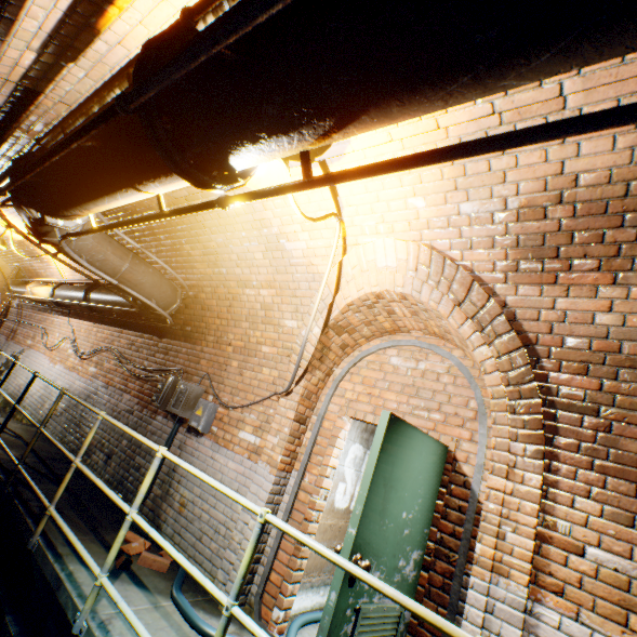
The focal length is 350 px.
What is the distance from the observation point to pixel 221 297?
4.94 metres

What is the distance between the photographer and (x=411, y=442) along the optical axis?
2.72m

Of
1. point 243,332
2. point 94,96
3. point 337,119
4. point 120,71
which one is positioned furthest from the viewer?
point 243,332

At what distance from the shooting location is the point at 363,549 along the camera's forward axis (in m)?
2.32

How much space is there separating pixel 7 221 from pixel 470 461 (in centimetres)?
466

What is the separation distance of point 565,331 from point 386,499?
177 centimetres

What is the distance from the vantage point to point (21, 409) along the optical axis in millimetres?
4794

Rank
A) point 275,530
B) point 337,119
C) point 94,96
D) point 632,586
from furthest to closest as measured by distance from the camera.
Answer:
point 275,530, point 632,586, point 94,96, point 337,119

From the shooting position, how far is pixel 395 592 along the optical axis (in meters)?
1.58

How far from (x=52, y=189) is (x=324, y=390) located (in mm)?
3116

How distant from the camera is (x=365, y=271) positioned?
3.31 m

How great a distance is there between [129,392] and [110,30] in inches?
212

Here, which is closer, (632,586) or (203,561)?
(632,586)

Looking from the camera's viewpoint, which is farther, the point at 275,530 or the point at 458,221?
the point at 275,530

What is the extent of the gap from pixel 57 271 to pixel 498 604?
35.7ft

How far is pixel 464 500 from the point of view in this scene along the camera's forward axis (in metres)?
2.90

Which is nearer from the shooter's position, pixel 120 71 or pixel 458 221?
pixel 120 71

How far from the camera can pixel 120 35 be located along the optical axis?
2332 mm

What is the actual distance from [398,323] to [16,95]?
13.8ft

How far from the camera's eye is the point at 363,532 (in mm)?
2319

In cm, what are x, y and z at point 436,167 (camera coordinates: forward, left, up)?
(253, -84, 109)

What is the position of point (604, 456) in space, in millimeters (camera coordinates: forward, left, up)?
(2410, -1954, -951)

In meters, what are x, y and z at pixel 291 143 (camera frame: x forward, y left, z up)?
(1.19, 0.09, 0.60)
